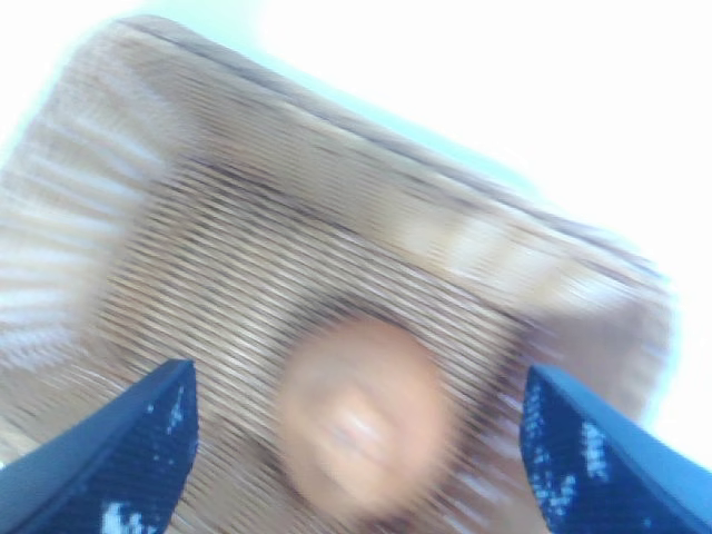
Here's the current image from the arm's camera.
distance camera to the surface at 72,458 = 7.9 centimeters
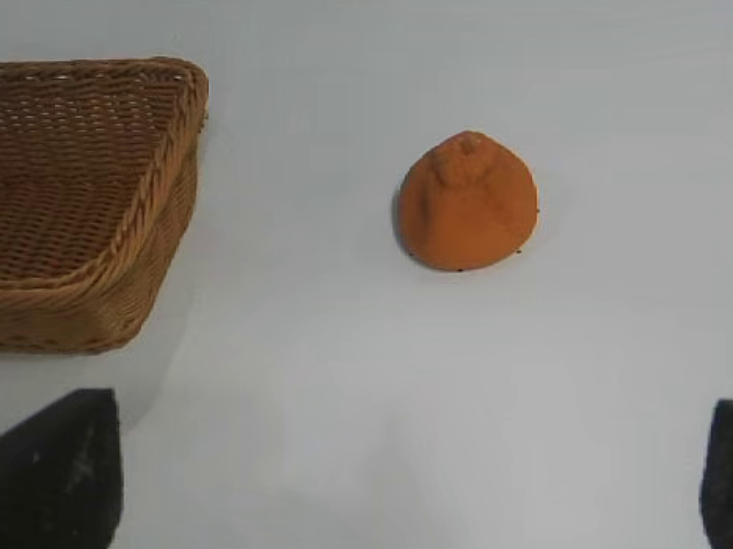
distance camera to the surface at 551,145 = 53.1 centimeters
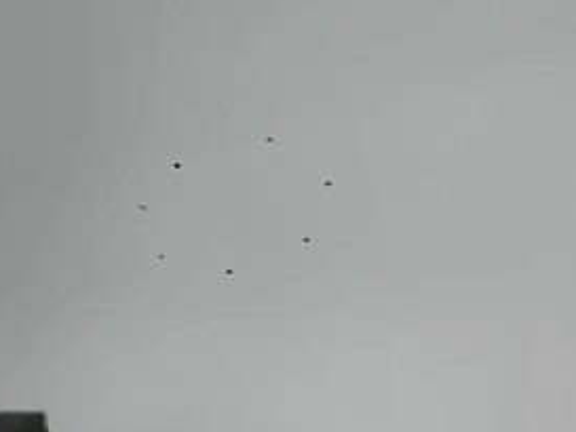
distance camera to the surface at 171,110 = 54.9 centimeters
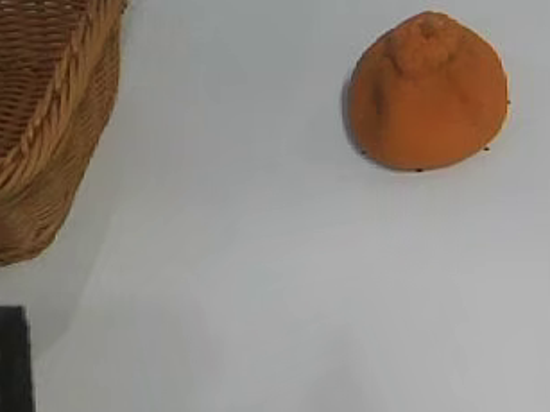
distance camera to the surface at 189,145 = 50.1 centimeters
